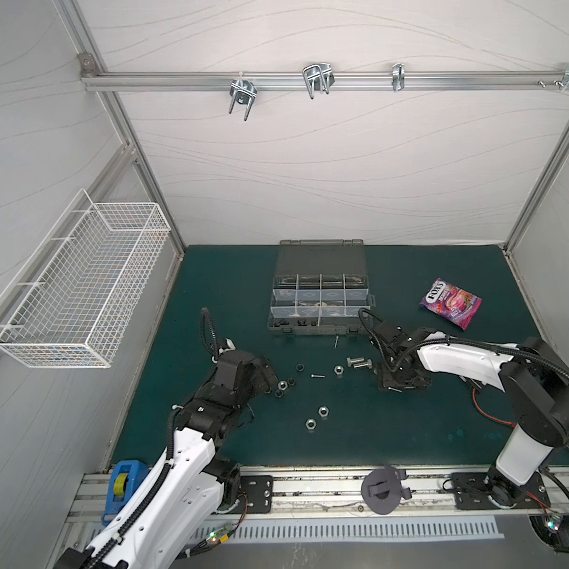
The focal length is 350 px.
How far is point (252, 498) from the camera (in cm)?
74.3
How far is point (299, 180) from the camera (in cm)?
108.1
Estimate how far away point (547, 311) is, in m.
1.101
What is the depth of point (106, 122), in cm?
88.7
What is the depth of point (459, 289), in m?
1.102
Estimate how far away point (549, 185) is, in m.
1.057
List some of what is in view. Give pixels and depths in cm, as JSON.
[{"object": "white wire basket", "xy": [76, 302], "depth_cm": 69.9}, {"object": "grey plastic organizer box", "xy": [318, 287], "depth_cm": 107.2}, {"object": "black round cap", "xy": [383, 490], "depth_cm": 73.7}]
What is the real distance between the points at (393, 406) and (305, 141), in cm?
74.9
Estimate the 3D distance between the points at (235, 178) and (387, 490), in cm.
91.8
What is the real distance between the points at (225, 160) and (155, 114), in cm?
20.3
